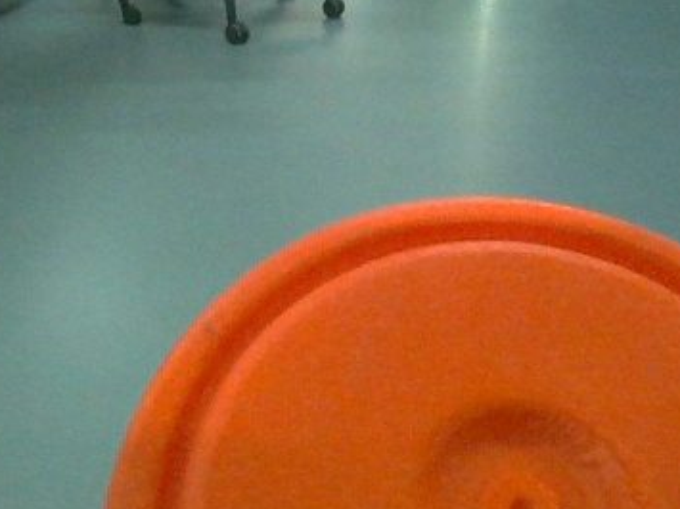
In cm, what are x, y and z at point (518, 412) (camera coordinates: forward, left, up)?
(8.7, -2.0, -1.8)

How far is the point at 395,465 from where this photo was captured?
0.279ft

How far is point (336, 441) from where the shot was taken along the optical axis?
86 millimetres

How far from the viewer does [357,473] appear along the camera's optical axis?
0.085 metres

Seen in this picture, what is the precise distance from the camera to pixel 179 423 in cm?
8.7

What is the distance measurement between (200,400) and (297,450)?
1.2 cm

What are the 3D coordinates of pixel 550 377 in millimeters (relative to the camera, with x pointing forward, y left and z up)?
(88, -24, -14)

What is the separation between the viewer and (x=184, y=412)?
87mm

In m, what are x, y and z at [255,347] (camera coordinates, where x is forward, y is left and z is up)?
(0.090, 0.010, -0.011)

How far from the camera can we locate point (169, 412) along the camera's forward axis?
0.087 metres

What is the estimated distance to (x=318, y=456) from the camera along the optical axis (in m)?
0.086

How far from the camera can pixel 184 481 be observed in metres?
0.085

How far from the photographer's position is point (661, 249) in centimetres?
8.8
